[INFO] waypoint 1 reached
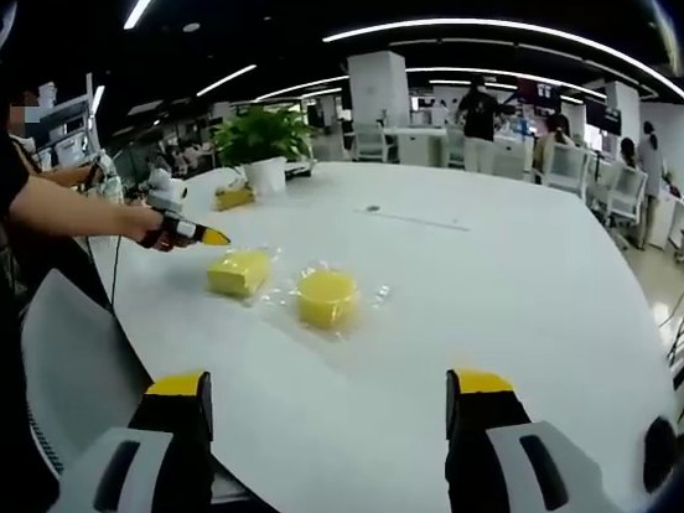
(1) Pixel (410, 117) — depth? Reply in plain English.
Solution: By my estimate, pixel (410, 117) is 5.224 m from the camera.
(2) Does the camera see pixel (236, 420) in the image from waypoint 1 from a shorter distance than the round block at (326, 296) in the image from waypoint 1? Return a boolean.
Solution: true
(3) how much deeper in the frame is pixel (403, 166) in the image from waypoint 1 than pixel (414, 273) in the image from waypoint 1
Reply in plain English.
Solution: How much farther pixel (403, 166) in the image from waypoint 1 is than pixel (414, 273) in the image from waypoint 1 from the camera: 0.697 m.
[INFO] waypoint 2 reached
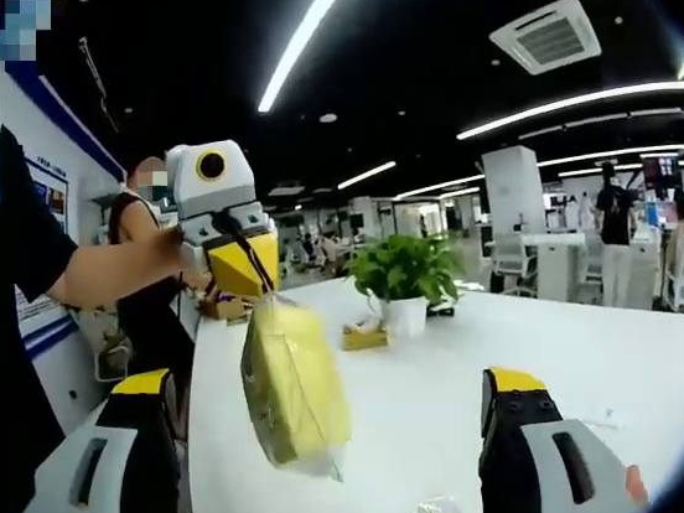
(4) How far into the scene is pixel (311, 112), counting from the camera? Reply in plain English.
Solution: Along the camera's viewing axis, pixel (311, 112) is 3.167 m out.
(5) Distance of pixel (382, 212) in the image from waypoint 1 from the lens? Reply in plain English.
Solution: The scene depth at pixel (382, 212) in the image from waypoint 1 is 0.642 m.
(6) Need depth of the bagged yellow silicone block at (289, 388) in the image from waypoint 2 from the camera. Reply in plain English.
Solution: The scene depth at the bagged yellow silicone block at (289, 388) in the image from waypoint 2 is 0.104 m.
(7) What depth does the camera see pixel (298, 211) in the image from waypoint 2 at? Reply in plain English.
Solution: The camera is separated from pixel (298, 211) in the image from waypoint 2 by 5.882 m.
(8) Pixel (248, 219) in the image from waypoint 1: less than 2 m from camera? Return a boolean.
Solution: true
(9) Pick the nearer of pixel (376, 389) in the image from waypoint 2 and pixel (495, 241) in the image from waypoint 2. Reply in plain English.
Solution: When pixel (376, 389) in the image from waypoint 2 and pixel (495, 241) in the image from waypoint 2 are compared by distance to the camera, the closer is pixel (376, 389) in the image from waypoint 2.
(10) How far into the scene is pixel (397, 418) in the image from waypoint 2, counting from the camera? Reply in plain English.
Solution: Relative to the camera, pixel (397, 418) in the image from waypoint 2 sits at a depth of 0.409 m.
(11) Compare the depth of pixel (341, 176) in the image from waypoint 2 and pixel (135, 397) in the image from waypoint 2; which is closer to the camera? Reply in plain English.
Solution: Comparing pixel (341, 176) in the image from waypoint 2 and pixel (135, 397) in the image from waypoint 2, the smaller distance from the camera belongs to pixel (135, 397) in the image from waypoint 2.
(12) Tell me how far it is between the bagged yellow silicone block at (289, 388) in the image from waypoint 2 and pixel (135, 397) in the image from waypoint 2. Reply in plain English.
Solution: Measured in 3D, the distance from the bagged yellow silicone block at (289, 388) in the image from waypoint 2 to pixel (135, 397) in the image from waypoint 2 is 0.067 m.
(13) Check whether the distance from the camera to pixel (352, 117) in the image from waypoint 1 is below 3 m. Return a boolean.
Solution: false
